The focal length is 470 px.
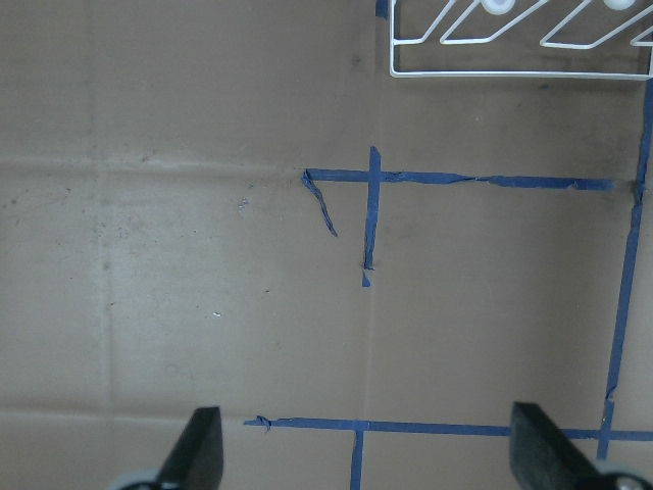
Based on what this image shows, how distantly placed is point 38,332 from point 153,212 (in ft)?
0.540

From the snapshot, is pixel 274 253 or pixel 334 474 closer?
pixel 274 253

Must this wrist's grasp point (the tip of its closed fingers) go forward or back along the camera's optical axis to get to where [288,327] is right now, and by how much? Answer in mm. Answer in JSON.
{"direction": "forward", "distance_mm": 289}

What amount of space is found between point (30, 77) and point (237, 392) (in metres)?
0.342

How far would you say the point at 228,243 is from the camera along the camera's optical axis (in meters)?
0.437

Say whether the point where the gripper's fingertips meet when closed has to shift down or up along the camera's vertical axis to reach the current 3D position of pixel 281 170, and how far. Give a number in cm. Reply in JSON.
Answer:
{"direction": "up", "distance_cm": 12.4}

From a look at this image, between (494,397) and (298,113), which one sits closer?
(298,113)

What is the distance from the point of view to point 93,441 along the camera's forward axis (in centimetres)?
47.0

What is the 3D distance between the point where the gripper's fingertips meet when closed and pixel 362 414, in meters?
0.321

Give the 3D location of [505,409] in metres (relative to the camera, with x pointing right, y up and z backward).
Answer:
(0.171, -0.160, -0.459)

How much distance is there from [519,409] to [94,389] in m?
0.439

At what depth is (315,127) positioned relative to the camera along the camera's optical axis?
1.378 ft

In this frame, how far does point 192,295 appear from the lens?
1.460ft

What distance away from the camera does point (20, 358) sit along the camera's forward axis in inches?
18.01

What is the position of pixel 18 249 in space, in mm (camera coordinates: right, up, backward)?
(-288, -4, -440)

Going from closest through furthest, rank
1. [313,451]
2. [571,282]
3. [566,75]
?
[566,75], [571,282], [313,451]

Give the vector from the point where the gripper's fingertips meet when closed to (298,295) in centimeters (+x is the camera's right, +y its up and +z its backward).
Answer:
(-4.0, 1.0, -28.4)

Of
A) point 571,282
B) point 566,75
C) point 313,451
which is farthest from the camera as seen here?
point 313,451

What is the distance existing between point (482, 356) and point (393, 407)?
98 mm

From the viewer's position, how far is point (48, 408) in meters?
0.465

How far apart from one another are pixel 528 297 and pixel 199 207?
0.314m

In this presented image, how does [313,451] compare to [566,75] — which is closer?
[566,75]

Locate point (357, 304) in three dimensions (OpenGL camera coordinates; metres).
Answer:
(0.027, -0.056, -0.444)

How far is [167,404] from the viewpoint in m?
0.463

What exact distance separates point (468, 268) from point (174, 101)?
0.304m

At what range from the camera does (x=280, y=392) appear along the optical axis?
45.9cm

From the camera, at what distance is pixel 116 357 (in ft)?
1.495
